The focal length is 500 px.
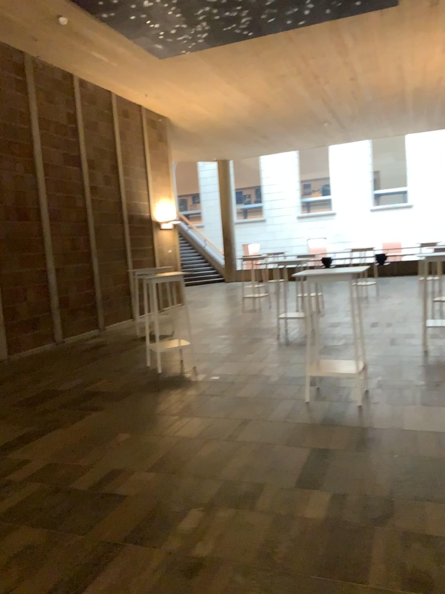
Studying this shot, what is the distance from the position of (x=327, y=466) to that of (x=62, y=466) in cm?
183

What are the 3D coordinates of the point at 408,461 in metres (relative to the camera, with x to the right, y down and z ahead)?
(1.18, 1.07, 3.19)

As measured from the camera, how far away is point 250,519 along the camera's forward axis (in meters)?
2.63

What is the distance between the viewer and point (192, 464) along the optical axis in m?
3.35

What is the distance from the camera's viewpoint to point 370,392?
4582 millimetres

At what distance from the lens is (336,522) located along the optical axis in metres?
2.55

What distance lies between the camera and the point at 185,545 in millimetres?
2465

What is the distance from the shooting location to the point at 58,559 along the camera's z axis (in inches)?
95.7

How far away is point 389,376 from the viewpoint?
4.95 m

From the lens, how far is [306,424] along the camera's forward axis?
3936 mm

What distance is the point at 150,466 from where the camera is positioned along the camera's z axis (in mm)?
3373

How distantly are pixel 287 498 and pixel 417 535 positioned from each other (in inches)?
27.9

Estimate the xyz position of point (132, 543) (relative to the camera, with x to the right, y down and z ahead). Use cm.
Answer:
(-46, 125, 252)

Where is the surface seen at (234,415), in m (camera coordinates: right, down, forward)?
(0.09, 1.03, 4.26)
